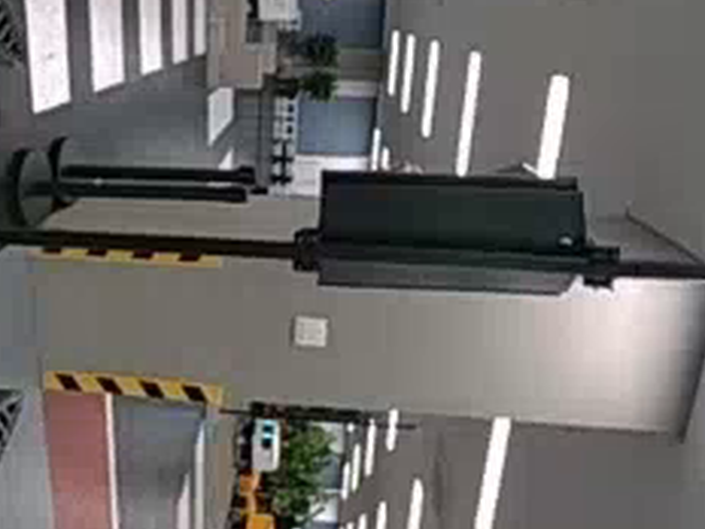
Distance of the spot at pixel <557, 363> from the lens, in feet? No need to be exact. 9 feet.
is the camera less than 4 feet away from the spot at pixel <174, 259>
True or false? False.
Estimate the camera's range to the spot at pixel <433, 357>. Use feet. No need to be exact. 9 feet.
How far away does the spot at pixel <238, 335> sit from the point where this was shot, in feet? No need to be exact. 9 feet.
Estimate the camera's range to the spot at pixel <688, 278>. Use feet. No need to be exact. 6 feet.
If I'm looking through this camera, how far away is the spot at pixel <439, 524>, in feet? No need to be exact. 22 feet.
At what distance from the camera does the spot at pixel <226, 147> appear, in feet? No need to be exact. 27 feet.
